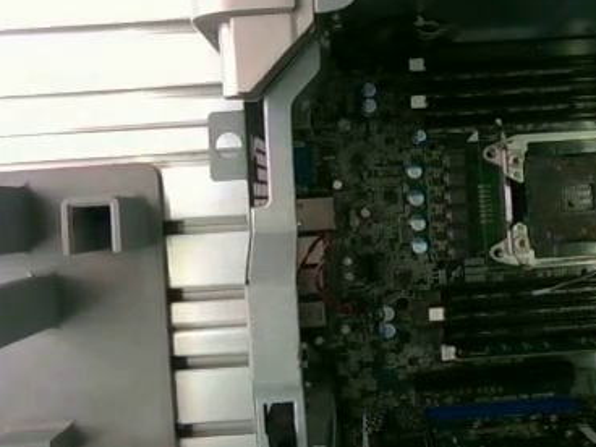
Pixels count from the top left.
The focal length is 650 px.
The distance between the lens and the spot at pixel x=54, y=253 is 38.9 centimetres.
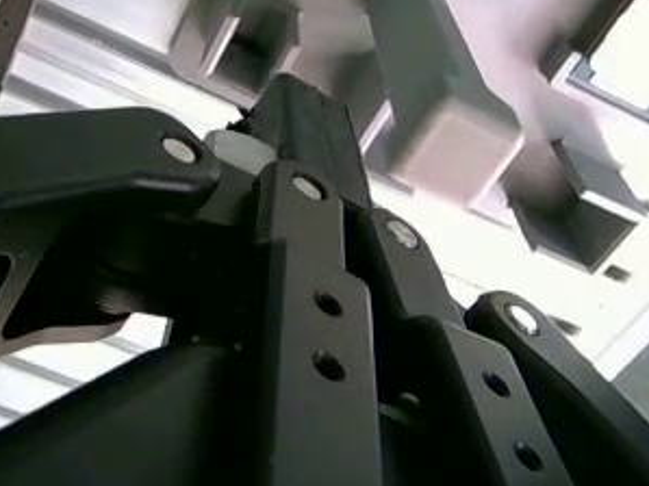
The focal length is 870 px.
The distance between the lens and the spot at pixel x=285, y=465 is 7.0 centimetres.
